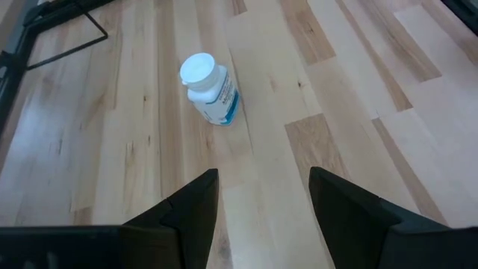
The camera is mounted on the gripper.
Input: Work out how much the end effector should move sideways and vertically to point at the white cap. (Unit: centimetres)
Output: 5.3 left / 3.5 up
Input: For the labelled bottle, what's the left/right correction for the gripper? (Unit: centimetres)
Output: 4.1 left
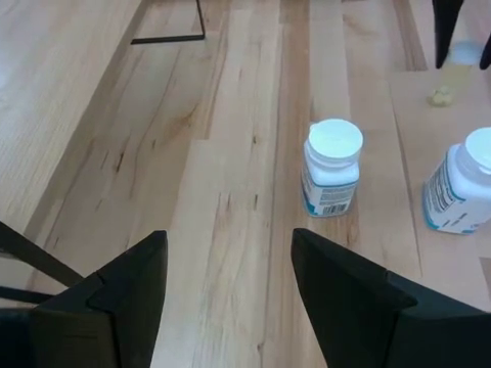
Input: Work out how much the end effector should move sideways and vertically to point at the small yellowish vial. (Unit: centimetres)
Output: 23.3 right / 6.6 up
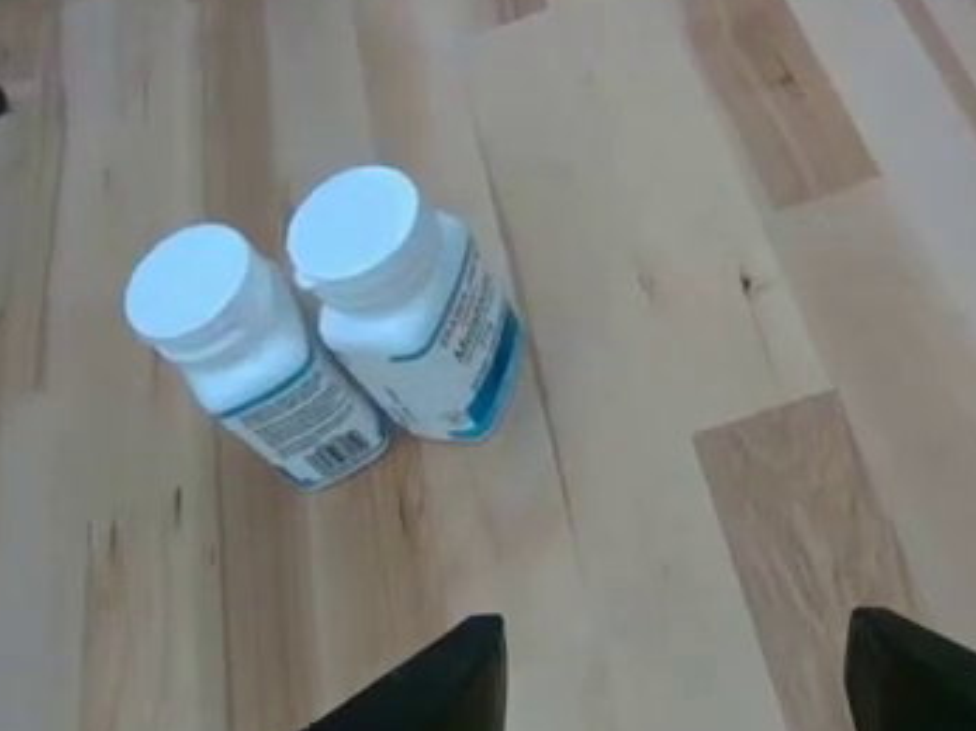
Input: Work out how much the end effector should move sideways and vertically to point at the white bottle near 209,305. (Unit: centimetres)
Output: 11.3 left / 2.0 up
